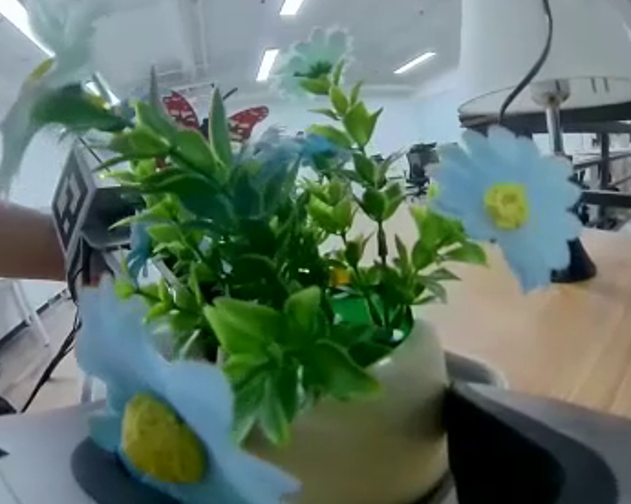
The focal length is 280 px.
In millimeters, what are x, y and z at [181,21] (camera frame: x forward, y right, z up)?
(2753, -1780, 2952)

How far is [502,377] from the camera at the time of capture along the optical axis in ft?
0.400

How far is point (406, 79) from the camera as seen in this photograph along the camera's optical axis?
462.5cm

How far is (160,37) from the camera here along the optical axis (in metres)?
2.987

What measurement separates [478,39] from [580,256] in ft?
0.862

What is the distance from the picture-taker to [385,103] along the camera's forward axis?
4950 millimetres

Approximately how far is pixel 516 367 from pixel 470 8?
0.352 meters

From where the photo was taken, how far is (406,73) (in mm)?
4553

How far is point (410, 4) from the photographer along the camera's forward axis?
3.241m

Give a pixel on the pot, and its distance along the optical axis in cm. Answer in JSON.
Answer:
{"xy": [352, 430], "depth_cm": 8.2}

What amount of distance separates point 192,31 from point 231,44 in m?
1.013

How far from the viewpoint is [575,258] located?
0.770 ft

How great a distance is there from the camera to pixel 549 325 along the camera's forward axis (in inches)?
7.23

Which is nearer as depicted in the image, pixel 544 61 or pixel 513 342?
pixel 544 61

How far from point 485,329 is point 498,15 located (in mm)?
288

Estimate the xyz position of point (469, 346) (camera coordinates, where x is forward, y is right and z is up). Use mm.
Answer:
(196, 122, -77)
